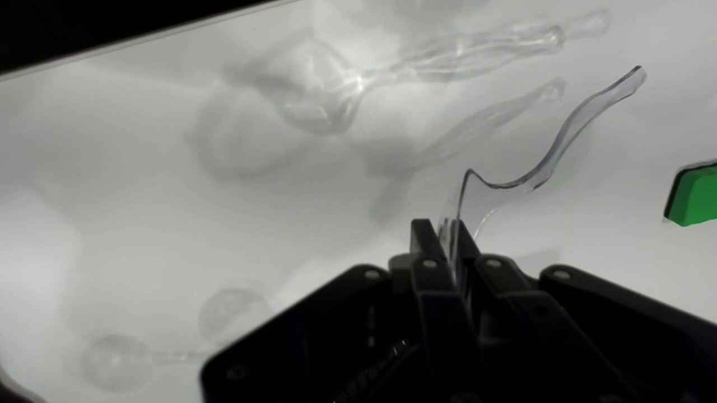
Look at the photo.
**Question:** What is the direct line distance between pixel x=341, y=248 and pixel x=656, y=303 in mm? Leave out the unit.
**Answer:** 256

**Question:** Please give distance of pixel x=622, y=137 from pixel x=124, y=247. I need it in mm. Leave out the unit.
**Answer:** 417

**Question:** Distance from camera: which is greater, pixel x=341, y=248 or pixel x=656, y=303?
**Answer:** pixel x=341, y=248

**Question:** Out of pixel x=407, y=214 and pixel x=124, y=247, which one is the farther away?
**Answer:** pixel x=407, y=214

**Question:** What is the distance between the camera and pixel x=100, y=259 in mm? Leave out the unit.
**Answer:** 298

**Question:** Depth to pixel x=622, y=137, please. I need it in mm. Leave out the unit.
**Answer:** 363

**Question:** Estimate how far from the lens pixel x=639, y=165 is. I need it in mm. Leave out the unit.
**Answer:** 382

